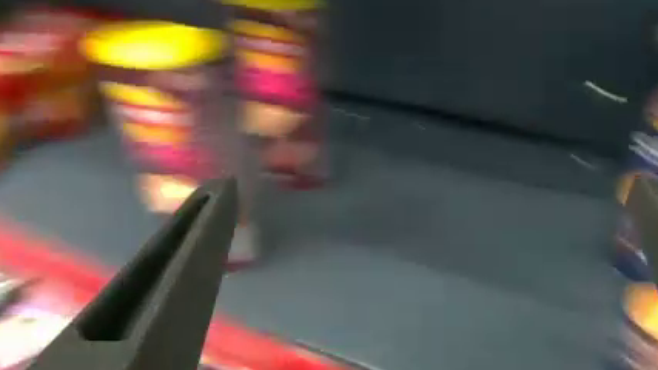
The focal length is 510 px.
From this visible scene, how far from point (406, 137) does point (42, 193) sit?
42.8 cm

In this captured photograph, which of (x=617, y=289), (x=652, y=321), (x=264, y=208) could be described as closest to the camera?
(x=652, y=321)

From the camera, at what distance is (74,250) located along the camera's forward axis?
54.1 cm

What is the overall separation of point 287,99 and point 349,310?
228mm

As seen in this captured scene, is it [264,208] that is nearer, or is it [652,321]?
[652,321]

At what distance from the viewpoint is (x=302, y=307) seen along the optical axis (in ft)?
1.469

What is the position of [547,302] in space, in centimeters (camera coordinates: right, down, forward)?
(18.4, 10.0, 40.2)

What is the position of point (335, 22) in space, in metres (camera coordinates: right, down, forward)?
(0.009, -0.188, 0.596)

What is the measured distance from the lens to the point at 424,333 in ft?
1.321

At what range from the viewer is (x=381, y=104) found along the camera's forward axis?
0.639 m

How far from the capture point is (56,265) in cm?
54.9

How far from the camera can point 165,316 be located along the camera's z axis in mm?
87

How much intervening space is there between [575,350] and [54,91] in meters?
0.728

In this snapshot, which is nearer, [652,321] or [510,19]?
[652,321]

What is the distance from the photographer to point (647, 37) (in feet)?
1.512

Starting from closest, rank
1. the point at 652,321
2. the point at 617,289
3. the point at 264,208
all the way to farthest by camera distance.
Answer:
the point at 652,321 < the point at 617,289 < the point at 264,208

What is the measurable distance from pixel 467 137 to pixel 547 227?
157mm

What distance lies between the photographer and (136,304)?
91 millimetres

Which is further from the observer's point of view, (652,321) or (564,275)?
(564,275)

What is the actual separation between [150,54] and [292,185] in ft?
0.701

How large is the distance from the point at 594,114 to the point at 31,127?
0.722 m

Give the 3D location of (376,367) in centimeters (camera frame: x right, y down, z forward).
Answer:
(3.8, 14.3, 38.6)

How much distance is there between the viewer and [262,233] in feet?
1.723
